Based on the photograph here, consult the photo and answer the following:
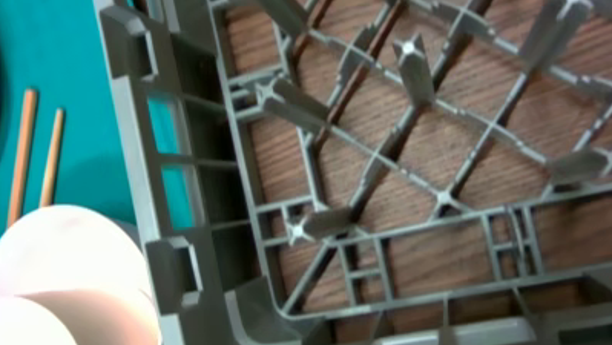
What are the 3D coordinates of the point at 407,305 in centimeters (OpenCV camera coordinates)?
(5.2, 6.9, 25.3)

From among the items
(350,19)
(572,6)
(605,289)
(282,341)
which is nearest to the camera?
(572,6)

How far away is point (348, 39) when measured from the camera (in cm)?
27.7

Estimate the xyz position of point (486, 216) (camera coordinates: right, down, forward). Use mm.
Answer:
(87, 22, 242)

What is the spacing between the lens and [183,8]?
254 millimetres

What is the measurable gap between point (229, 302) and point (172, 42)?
0.128 meters

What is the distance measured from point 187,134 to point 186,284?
7.1 centimetres

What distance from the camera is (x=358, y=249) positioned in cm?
26.8

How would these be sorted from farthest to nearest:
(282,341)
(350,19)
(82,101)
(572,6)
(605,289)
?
(82,101)
(350,19)
(282,341)
(605,289)
(572,6)

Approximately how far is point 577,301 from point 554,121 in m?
0.087

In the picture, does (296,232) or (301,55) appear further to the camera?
(301,55)

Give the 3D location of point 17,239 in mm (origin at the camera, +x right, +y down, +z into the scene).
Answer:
(-166, 39, 278)

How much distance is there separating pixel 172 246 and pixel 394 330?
0.128 m

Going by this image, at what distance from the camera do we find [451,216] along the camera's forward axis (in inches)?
10.15

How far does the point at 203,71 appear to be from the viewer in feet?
0.898

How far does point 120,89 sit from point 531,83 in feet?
0.634

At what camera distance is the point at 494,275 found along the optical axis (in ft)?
0.802

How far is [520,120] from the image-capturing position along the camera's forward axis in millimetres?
253

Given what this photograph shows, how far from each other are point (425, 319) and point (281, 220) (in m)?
0.094

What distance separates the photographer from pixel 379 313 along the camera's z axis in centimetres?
24.4

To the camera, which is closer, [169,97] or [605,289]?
[605,289]

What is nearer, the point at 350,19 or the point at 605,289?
the point at 605,289

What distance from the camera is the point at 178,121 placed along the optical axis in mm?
234
